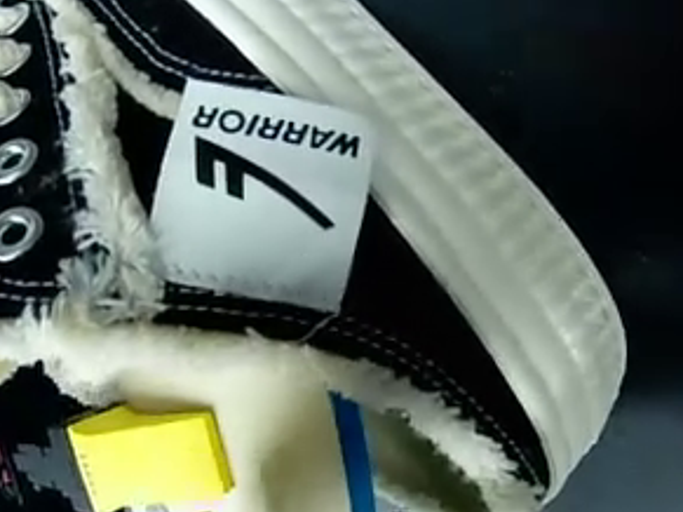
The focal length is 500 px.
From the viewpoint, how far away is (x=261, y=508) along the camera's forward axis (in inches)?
4.06

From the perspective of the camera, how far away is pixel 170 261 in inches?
3.28

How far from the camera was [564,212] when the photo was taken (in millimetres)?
101

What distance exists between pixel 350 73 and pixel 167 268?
0.180 feet

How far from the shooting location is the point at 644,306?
0.096 m

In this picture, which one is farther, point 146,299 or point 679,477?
point 679,477

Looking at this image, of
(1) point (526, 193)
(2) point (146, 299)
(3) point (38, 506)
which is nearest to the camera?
(2) point (146, 299)

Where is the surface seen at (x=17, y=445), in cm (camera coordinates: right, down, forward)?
(-10.3, 5.8, 12.4)

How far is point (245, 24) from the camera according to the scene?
9.6cm

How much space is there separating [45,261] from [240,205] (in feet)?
0.118

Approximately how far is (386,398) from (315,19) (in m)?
0.080

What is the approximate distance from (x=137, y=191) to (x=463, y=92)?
7.1 centimetres

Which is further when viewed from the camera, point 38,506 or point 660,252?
point 38,506

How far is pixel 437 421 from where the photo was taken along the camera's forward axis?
8.5 centimetres

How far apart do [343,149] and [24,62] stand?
3.15 inches

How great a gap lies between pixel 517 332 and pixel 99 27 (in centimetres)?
11.2

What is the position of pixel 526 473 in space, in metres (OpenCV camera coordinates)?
(0.039, 0.043, 0.089)

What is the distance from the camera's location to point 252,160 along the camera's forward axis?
0.088 metres

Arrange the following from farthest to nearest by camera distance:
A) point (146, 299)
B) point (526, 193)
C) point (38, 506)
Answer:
point (38, 506) > point (526, 193) > point (146, 299)

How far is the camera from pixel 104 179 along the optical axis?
0.083m

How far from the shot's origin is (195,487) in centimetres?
10.2

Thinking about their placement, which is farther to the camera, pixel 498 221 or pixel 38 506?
pixel 38 506

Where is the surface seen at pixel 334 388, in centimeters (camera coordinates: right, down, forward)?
(-0.1, 2.3, 8.4)
